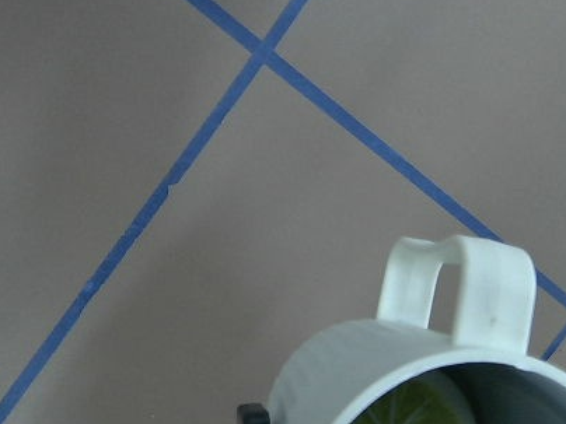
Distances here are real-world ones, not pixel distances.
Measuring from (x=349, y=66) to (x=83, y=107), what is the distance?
17.5 centimetres

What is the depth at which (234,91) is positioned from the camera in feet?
1.33

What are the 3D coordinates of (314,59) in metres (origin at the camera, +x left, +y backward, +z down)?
(-0.020, -0.421, -0.099)

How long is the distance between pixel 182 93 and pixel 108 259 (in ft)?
0.38

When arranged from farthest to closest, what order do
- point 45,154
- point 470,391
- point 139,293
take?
point 139,293, point 45,154, point 470,391

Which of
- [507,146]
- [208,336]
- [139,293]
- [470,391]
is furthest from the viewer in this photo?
[507,146]

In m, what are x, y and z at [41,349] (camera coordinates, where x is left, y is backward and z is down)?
(0.155, -0.412, 0.088)

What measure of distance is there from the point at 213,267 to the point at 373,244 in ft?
0.41

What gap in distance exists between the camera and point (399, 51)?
44.3cm

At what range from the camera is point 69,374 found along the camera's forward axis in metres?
0.43

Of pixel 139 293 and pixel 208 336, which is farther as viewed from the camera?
pixel 208 336

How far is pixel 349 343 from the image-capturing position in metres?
0.22

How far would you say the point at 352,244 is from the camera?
18.96 inches

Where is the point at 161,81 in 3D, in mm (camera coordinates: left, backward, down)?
(73, -386, -78)

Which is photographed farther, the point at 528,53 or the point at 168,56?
the point at 528,53

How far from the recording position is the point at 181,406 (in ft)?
1.54

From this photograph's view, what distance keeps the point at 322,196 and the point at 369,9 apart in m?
0.13

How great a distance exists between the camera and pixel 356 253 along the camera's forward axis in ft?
1.59

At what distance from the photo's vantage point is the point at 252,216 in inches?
17.38

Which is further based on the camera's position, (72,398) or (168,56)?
(72,398)

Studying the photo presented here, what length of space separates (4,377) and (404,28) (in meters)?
0.35

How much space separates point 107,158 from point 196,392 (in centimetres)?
18.7

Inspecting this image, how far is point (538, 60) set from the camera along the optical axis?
0.49 meters
